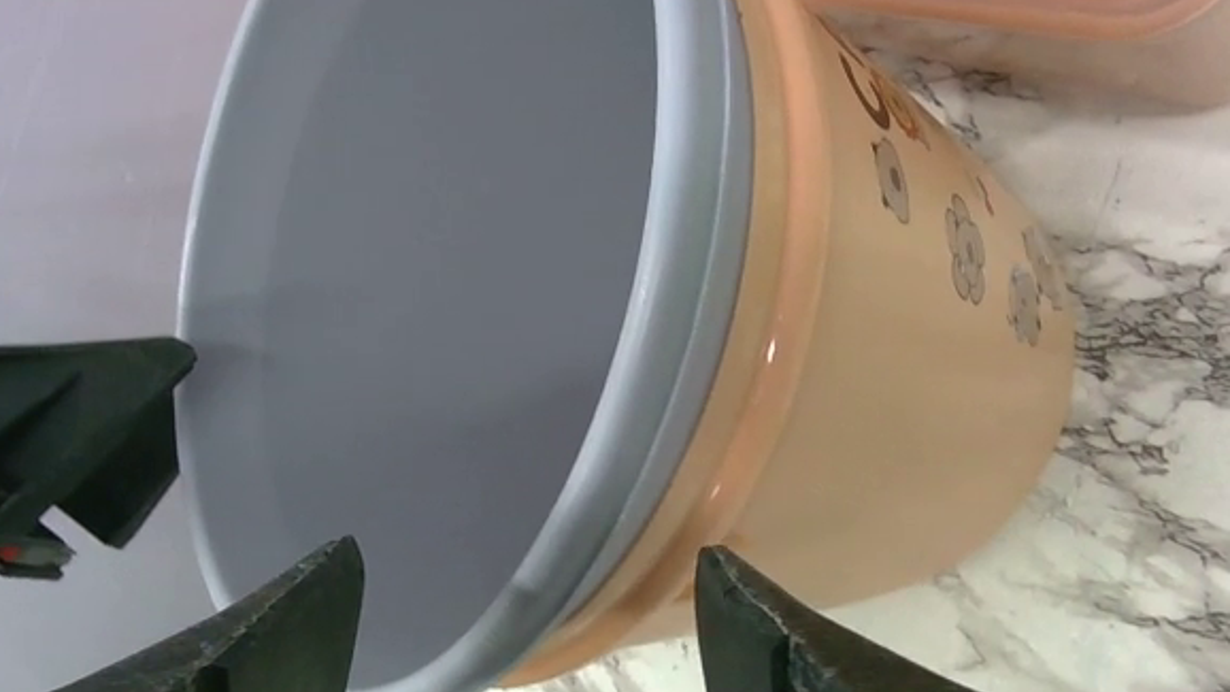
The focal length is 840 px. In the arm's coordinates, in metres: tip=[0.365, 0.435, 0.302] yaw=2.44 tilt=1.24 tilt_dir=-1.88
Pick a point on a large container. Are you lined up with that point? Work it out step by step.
Large container: pixel (811, 348)
Spot straight below the gripper: (552, 566)
Gap right in the picture ~ 0.028 m
Gap up in the picture ~ 0.044 m
Picture right, in the arm's axes = (cos(yaw), sin(yaw)) = (cos(2.44), sin(2.44)) = (-0.764, 0.645)
Picture up, in the arm's axes = (-sin(yaw), cos(yaw)) = (-0.645, -0.764)
Move = gap right * picture right + gap up * picture up = 0.028 * (-0.764, 0.645) + 0.044 * (-0.645, -0.764) = (-0.050, -0.016) m
Goal = tip + move = (0.365, 0.435) + (-0.050, -0.016) = (0.315, 0.419) m
Distance to move = sqrt((-0.050)**2 + (-0.016)**2) = 0.052 m
Lined up (within 0.02 m)? 0.052 >= 0.02, so no
